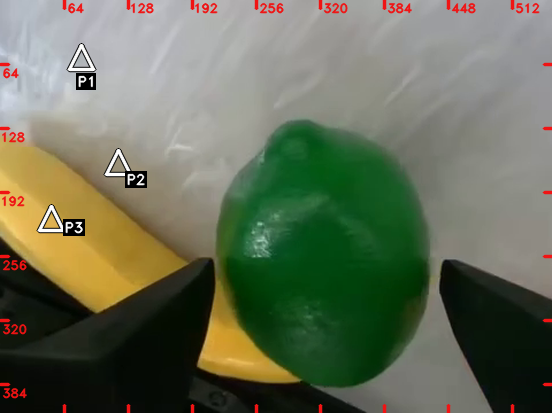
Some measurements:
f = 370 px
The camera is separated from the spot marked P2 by 16.0 centimeters.
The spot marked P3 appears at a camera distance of 14.3 centimeters.
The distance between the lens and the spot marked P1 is 14.1 centimeters.
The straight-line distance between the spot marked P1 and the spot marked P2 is 4.1 centimeters.
